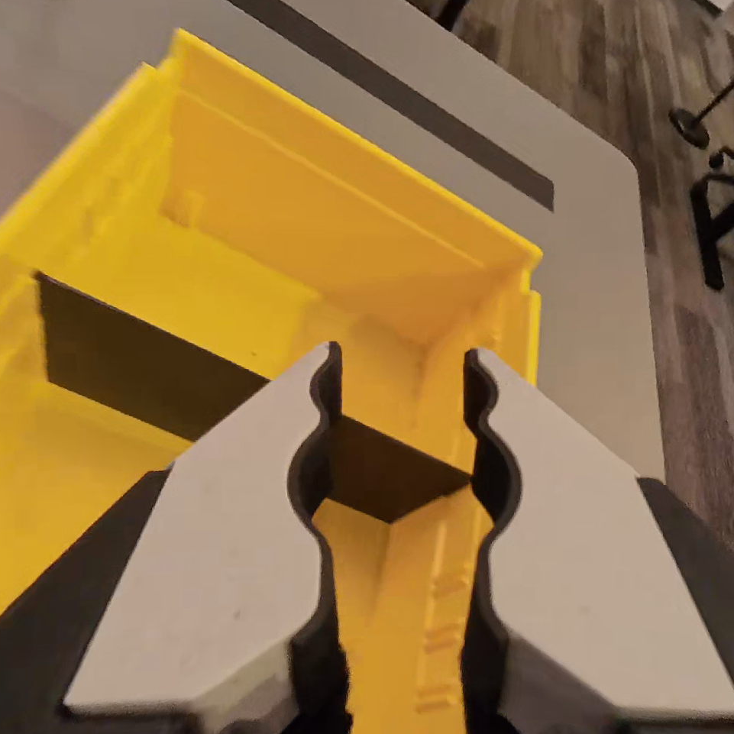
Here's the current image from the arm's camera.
Tell me the distance from the camera to the spot at 671,42.
Around 3.528 m

What is the direct line distance between the spot at 241,616 and the spot at 589,473?
Around 0.054 m

Estimate how far from the lens the spot at 241,616 is.
Around 0.070 m

What's the camera depth reading for the spot at 651,203?
Around 2.353 m

How far into the scene is the spot at 589,473, counting from the camera?
Around 0.091 m

